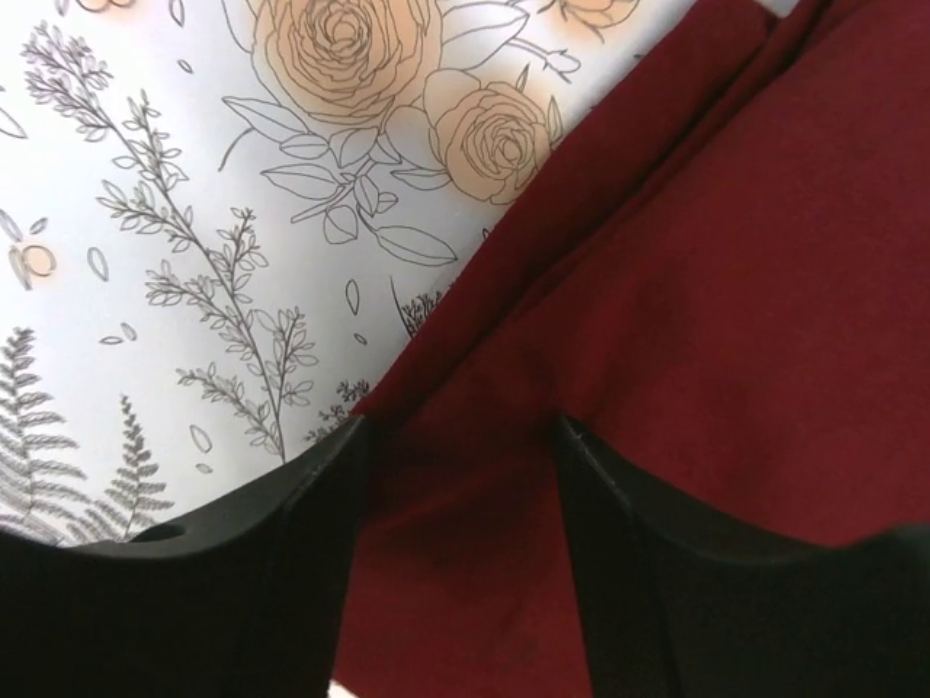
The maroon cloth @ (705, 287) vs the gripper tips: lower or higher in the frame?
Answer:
Higher
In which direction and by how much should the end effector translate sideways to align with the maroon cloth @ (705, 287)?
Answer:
Right by 5.7 centimeters
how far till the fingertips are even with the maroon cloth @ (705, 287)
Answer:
1.7 centimeters
